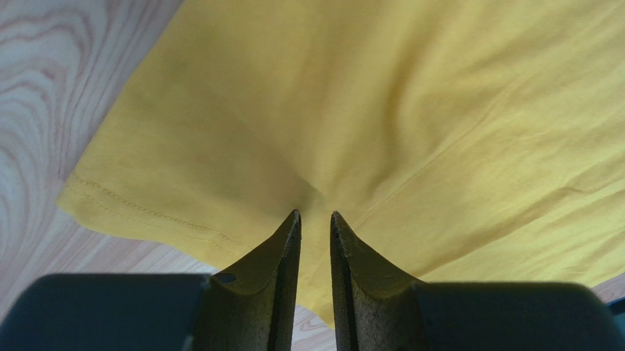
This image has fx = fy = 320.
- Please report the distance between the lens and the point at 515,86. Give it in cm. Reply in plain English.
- Along the camera's viewing axis, the point at 515,86 is 13.2 centimeters out.
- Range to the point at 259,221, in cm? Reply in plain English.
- The point at 259,221 is at a depth of 16.7 centimeters.
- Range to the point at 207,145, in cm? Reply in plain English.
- The point at 207,145 is at a depth of 13.6 centimeters.
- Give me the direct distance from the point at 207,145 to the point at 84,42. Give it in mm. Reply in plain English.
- The 3D distance between the point at 207,145 and the point at 84,42 comes to 54 millimeters.
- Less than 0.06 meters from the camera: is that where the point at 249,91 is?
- no
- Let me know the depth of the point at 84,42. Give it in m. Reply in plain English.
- From the lens, the point at 84,42 is about 0.108 meters away.
